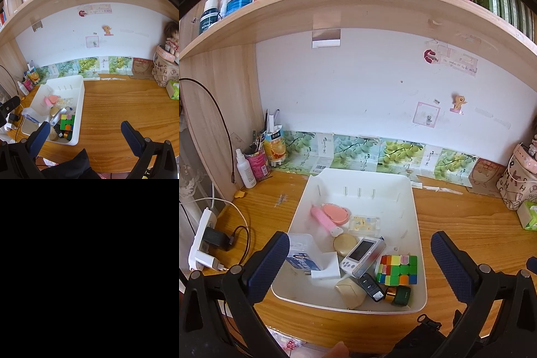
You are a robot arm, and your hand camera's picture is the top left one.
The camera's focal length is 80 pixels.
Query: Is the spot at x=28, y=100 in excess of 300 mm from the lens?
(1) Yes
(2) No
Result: 1
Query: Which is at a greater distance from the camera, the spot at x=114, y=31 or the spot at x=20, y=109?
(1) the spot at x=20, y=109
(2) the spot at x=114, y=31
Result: 1
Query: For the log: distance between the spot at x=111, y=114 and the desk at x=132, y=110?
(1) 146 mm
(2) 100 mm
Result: 2
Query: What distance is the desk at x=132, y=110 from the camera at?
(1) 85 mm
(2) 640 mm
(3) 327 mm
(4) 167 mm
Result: 3
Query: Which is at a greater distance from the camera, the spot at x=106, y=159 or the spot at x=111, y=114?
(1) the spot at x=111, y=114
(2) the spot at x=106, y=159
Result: 1
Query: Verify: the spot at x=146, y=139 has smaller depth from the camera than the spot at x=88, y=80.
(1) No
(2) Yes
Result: 2
